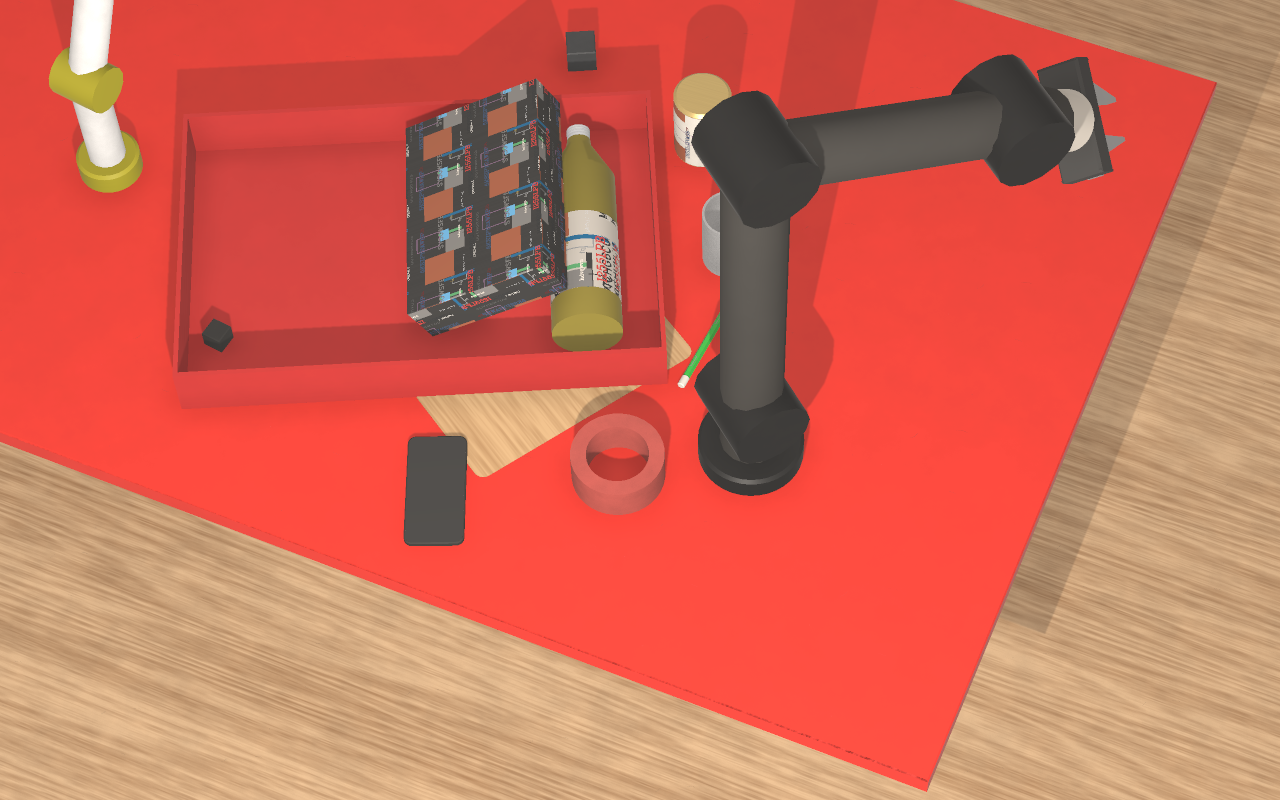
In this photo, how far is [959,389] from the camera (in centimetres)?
364.4

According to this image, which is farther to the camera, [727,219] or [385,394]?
[385,394]

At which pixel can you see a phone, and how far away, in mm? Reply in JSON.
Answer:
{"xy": [435, 491], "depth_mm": 3572}

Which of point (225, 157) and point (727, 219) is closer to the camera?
point (727, 219)

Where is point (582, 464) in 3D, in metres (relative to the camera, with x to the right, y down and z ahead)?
(-0.069, 0.077, 3.542)

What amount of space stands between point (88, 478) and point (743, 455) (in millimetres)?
1250

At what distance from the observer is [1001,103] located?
3190 millimetres

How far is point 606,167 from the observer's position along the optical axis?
147.32 inches

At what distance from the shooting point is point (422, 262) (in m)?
3.681

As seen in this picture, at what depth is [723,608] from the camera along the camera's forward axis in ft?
11.449

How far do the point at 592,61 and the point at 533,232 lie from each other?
1.260 feet

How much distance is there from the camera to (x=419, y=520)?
3.551m

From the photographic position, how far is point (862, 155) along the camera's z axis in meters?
3.113

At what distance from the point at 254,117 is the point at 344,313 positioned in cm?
29.6

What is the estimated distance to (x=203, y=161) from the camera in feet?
12.631

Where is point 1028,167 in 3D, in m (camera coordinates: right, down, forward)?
(0.423, -0.253, 3.221)

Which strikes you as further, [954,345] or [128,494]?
[128,494]

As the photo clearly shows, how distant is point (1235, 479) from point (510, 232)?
1.250 metres
